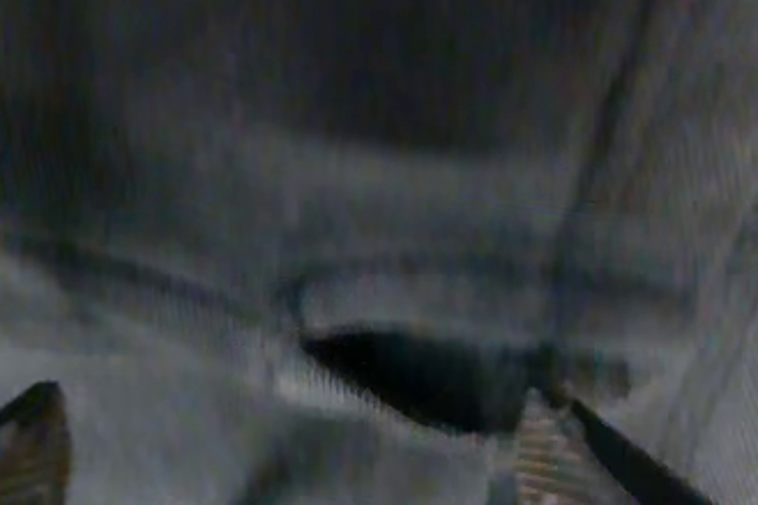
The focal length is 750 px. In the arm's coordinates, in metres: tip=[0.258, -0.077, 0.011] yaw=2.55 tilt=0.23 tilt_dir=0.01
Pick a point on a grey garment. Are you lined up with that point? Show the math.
Grey garment: pixel (118, 79)
Spot straight below the gripper: (318, 330)
Error right in the picture ≈ -0.030 m
Error up in the picture ≈ 0.036 m
Picture right, in the arm's axes = (cos(yaw), sin(yaw)) = (cos(2.55), sin(2.55)) = (-0.830, 0.558)
Picture up, in the arm's axes = (-sin(yaw), cos(yaw)) = (-0.558, -0.830)
Move = error right · picture right + error up · picture up = -0.030 · (-0.830, 0.558) + 0.036 · (-0.558, -0.830) = (0.005, -0.047) m
Target = tip + move = (0.258, -0.077) + (0.005, -0.047) = (0.263, -0.124) m
Length of the move = √(0.005² + (-0.047)²) = 0.047 m
Lined up (within 0.02 m)? 0.047 ≥ 0.02, so no
